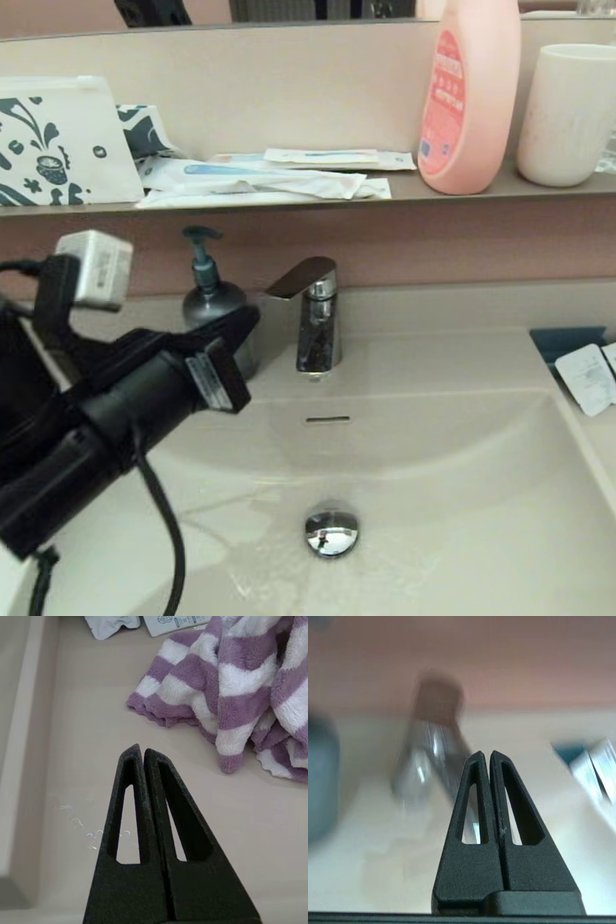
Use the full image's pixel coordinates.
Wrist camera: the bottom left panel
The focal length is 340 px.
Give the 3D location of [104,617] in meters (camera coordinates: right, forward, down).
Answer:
(-0.063, 0.412, -0.189)

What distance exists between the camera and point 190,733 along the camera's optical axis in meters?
0.335

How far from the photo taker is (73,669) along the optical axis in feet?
1.257

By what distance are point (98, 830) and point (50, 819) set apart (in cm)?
4.2

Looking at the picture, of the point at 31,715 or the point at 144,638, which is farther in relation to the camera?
the point at 144,638

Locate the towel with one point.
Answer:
(245, 681)

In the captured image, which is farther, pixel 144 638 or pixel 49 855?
pixel 144 638

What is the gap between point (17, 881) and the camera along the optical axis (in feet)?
0.689

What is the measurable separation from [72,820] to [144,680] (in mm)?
165

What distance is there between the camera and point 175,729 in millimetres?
338

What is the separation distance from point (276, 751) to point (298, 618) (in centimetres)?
11.4

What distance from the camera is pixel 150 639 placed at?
415mm

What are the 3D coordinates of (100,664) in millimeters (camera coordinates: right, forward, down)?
(-64, 390, -124)

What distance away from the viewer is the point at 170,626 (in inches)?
16.48

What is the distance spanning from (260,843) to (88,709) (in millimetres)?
209

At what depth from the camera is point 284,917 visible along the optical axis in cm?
23.6

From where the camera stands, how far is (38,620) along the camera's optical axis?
13.48 inches
